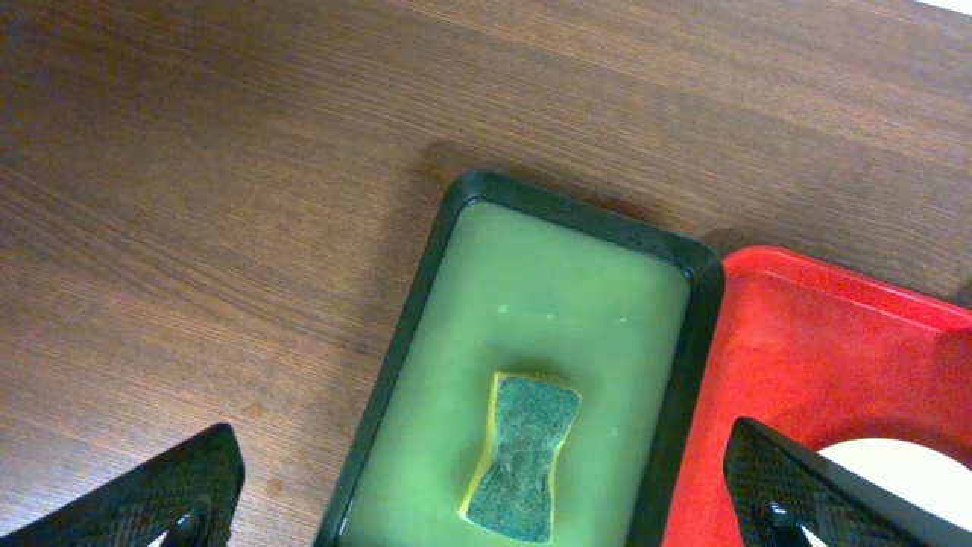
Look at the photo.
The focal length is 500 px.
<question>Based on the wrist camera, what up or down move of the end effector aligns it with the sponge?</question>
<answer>18.0 cm down.</answer>
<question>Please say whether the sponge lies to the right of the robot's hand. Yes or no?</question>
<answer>Yes.</answer>
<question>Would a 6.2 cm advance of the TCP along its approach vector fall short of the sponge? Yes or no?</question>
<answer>Yes.</answer>
